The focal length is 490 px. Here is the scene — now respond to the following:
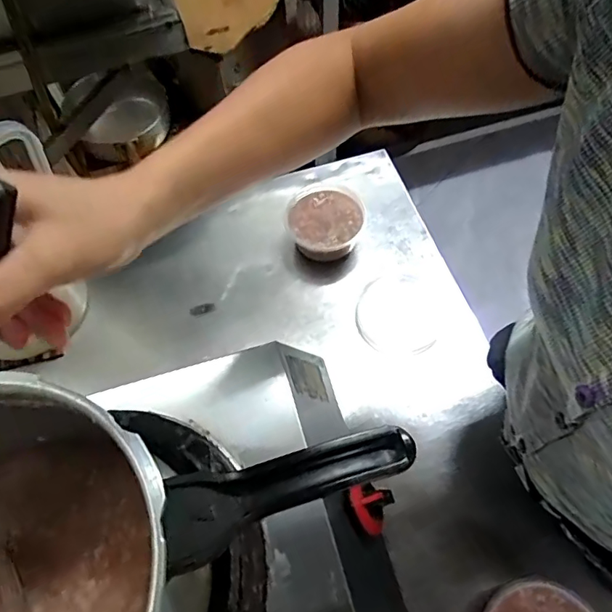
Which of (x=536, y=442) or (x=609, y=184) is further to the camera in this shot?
(x=536, y=442)

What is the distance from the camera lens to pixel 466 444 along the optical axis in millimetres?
585

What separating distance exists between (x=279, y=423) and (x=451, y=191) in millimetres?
1437

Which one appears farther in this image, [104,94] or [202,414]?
[104,94]

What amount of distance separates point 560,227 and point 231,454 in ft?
1.140

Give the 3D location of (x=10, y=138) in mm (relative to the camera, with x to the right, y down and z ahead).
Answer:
(-313, -178, 525)

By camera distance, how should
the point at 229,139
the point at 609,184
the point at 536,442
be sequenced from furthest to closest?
the point at 536,442 → the point at 229,139 → the point at 609,184

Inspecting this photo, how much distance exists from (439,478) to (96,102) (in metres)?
0.656

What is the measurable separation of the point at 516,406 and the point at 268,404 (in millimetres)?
234

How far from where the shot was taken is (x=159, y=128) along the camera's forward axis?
112.9 centimetres

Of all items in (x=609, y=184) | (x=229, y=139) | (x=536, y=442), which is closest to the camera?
(x=609, y=184)

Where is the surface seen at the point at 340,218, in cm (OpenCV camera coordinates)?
(4.8, -12.4, 69.5)

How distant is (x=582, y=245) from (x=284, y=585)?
14.06 inches

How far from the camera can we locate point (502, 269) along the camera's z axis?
148.2cm

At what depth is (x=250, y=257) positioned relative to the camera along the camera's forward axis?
0.742 metres

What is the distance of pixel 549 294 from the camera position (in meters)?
0.289

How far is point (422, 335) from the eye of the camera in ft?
2.171

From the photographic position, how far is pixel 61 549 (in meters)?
0.363

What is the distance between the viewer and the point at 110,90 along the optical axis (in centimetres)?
68.2

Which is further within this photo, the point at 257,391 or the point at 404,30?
the point at 257,391

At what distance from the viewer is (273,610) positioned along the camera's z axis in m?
0.412

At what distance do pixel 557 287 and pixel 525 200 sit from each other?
4.821 feet

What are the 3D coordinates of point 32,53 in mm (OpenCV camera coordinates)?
(-314, -290, 570)
